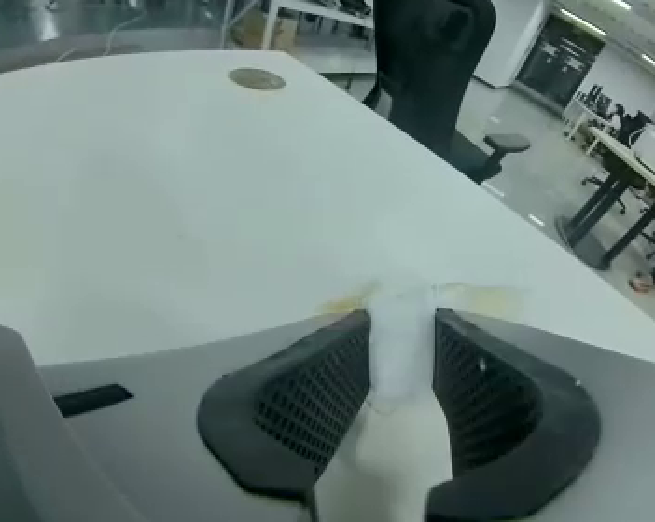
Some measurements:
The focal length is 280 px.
Let me know the depth of point (547,54). Use a full sentence.
Answer:
By my estimate, point (547,54) is 3584mm from the camera.
how far away is point (538,2) from the camera in this shot
Use a full sentence.
Answer:
The z-distance from the camera to point (538,2) is 2874mm.
Of point (564,261) and point (432,99), which sits deeper in the scene? Use a full sentence.
Answer:
In this photo, of point (564,261) and point (432,99), the more distant one is point (432,99).
How far into the scene is point (239,245), counting from the camera? Use a full sentence.
Answer:
Relative to the camera, point (239,245) sits at a depth of 139mm.
Point (394,269) closer than point (568,51)?
Answer:
yes
